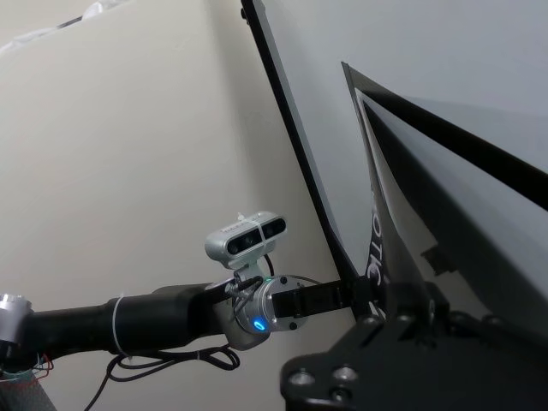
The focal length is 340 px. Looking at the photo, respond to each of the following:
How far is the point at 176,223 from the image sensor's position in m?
0.800

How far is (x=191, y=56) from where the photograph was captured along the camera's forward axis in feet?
2.351

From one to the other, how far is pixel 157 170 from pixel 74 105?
235 mm

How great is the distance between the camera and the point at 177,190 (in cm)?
78.2

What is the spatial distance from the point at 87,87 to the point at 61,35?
0.123 meters

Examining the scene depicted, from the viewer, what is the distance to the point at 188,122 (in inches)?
29.46

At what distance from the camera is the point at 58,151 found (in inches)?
30.54

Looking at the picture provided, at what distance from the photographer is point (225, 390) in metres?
0.785

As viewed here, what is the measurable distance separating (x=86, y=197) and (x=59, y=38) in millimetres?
353

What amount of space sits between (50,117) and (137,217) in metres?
0.298

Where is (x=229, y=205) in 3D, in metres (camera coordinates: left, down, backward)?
(0.107, -0.008, -0.787)

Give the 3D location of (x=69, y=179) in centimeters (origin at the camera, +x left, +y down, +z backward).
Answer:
(48.6, -7.1, -78.8)

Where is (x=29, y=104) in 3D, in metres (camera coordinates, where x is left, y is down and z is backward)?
(0.561, -0.238, -0.761)

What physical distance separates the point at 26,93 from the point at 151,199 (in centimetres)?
36.4

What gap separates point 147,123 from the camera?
0.753 m

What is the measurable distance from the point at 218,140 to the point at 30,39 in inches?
19.44

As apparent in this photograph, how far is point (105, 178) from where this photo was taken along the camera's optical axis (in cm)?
78.4

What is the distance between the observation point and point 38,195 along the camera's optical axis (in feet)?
2.622
